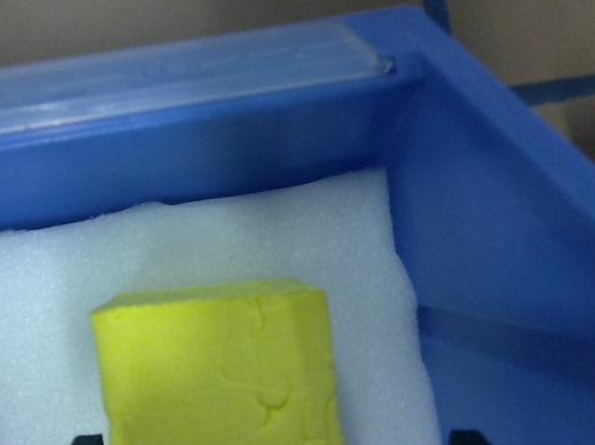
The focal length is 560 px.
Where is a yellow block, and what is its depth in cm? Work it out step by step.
Position in the image: (217, 374)
Opposite edges: (112, 427), (336, 403)
Apparent size = sqrt((336 - 112)**2 + (427 - 403)**2) = 225 px
Physical size ~ 5.6 cm
Distance from the camera = focal length * physical size / apparent size = 560 * 5.6 / 225 = 13.9 cm
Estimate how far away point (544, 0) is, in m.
0.240
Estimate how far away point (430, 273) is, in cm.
18.9
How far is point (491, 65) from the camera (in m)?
0.238
